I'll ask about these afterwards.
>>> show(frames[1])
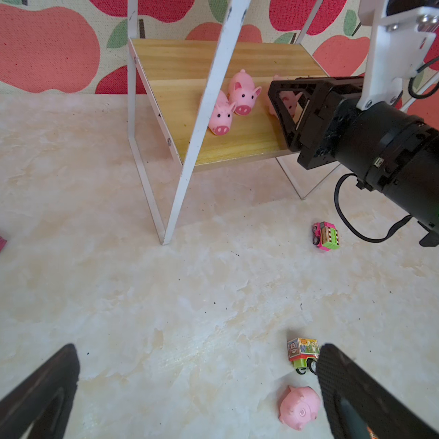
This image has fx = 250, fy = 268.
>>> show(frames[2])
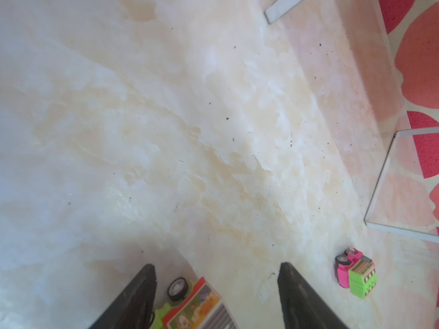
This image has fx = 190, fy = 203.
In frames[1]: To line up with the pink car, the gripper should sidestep right.
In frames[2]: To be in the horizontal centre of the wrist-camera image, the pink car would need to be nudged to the left.
